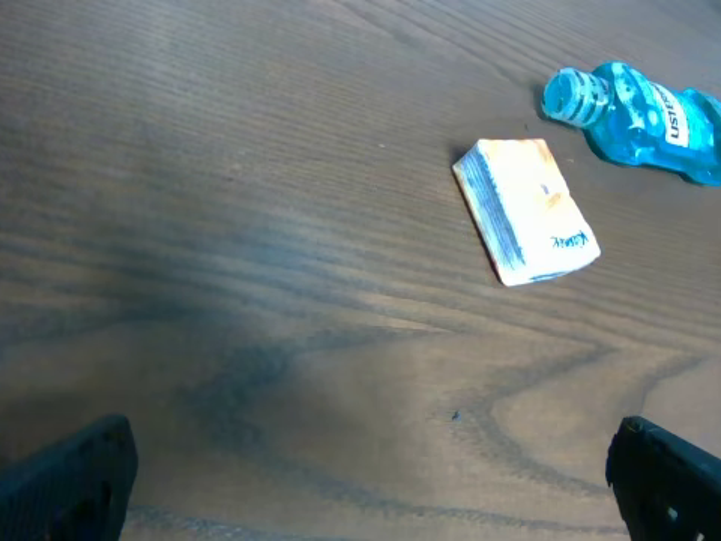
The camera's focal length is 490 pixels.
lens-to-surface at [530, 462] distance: 0.211 m.
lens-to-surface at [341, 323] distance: 0.198 m.
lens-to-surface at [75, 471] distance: 0.080 m.
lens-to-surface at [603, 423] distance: 0.238 m.
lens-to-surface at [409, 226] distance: 0.234 m.
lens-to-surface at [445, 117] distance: 0.277 m.
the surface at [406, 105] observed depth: 0.267 m.
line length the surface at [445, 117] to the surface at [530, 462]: 0.185 m.
